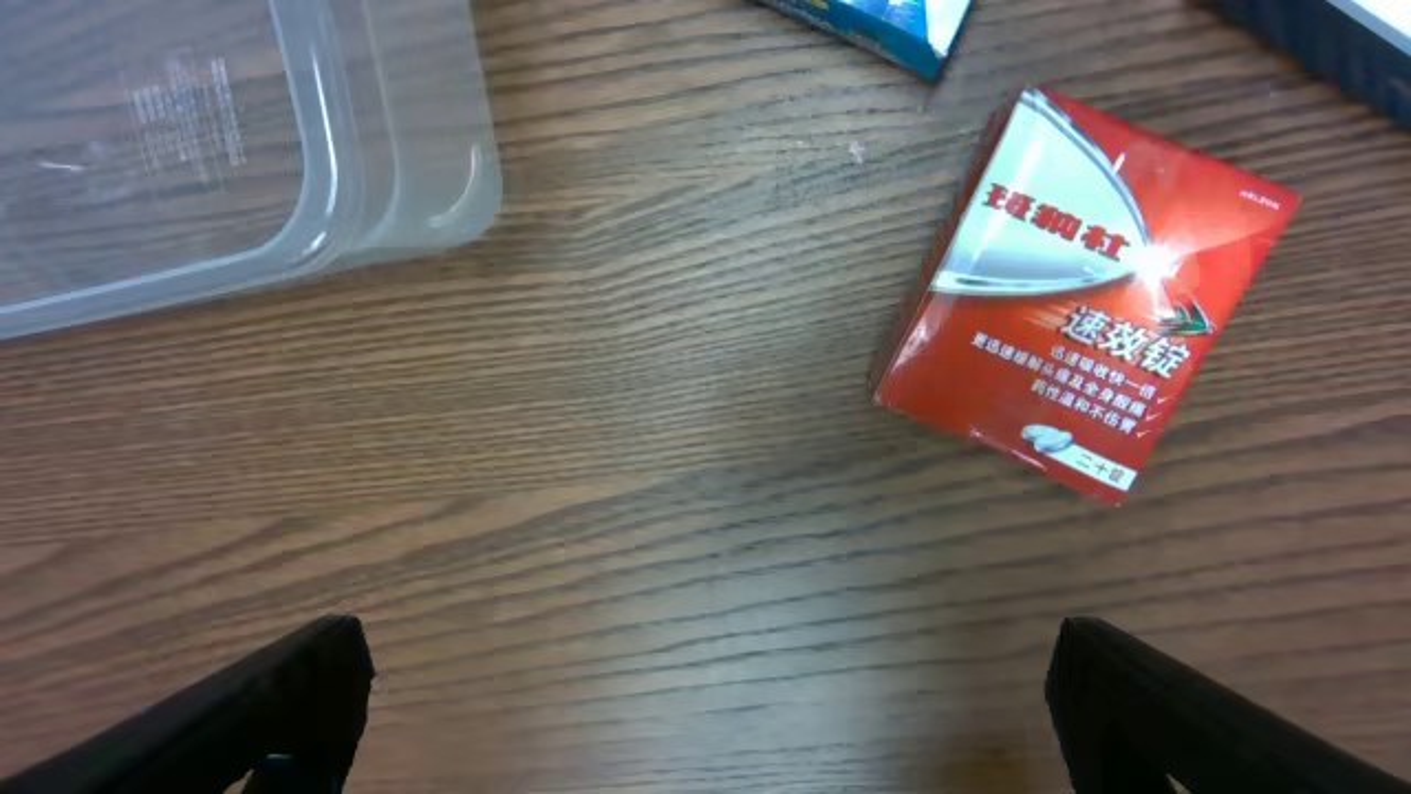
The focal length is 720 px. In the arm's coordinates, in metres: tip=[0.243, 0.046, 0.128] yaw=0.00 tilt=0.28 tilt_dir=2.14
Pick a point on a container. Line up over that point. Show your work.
Container: at (248, 140)
Going straight down, the gripper lands at: (767, 420)
Gap right in the image ~ -0.181 m
Gap up in the image ~ 0.091 m
Image right, in the arm's axes = (cos(yaw), sin(yaw)) = (cos(0.00), sin(0.00)) = (1.000, 0.000)
Image up, in the arm's axes = (-sin(yaw), cos(yaw)) = (0.000, 1.000)
Move = gap right * image right + gap up * image up = -0.181 * (1.000, 0.000) + 0.091 * (0.000, 1.000) = (-0.181, 0.091) m
New position = tip + move = (0.243, 0.046) + (-0.181, 0.091) = (0.062, 0.137) m
Length of the move = sqrt((-0.181)**2 + 0.091**2) = 0.203 m
Lined up before the move (within 0.02 m)? 0.203 >= 0.02, so no
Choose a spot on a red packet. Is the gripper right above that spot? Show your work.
Red packet: at (1110, 234)
Going straight down, the gripper lands at: (767, 420)
Gap right in the image ~ 0.085 m
Gap up in the image ~ 0.058 m
Image right, in the arm's axes = (cos(yaw), sin(yaw)) = (cos(0.00), sin(0.00)) = (1.000, 0.000)
Image up, in the arm's axes = (-sin(yaw), cos(yaw)) = (0.000, 1.000)
Move = gap right * image right + gap up * image up = 0.085 * (1.000, 0.000) + 0.058 * (0.000, 1.000) = (0.085, 0.058) m
New position = tip + move = (0.243, 0.046) + (0.085, 0.058) = (0.328, 0.104) m
Length of the move = sqrt(0.085**2 + 0.058**2) = 0.103 m
Lined up (within 0.02 m)? 0.103 >= 0.02, so no
